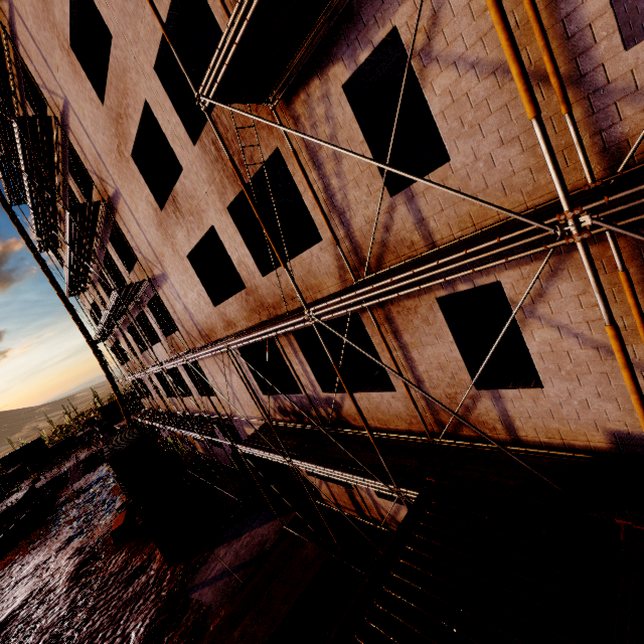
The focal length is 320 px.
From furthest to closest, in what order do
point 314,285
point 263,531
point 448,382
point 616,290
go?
point 263,531
point 314,285
point 448,382
point 616,290

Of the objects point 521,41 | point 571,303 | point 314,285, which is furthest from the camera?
point 314,285

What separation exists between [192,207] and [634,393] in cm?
1113

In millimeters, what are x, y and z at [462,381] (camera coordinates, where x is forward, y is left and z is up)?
(6422, -2800, -1194)

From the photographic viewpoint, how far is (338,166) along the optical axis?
616 cm

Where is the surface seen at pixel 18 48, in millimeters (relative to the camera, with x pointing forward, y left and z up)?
(14391, 13559, 12210)

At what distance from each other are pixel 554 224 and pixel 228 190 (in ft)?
25.8

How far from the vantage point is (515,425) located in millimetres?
6051

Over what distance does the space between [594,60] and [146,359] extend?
27413 mm

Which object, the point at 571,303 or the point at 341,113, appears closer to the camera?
the point at 571,303

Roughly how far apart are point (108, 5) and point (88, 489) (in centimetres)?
3970

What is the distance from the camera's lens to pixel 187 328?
15.6 metres

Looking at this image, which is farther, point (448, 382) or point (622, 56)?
point (448, 382)

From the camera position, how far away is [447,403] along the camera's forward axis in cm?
691

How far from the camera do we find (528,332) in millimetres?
5168

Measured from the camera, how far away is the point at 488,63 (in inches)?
161

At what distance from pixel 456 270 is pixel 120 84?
1171 cm

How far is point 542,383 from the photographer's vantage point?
212 inches

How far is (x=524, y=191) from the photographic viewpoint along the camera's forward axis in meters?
4.40

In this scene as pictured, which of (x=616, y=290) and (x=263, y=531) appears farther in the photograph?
(x=263, y=531)

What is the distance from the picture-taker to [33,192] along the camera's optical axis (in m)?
18.6

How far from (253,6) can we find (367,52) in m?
1.86

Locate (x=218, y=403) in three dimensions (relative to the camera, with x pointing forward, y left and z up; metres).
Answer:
(17.44, 5.59, -4.39)
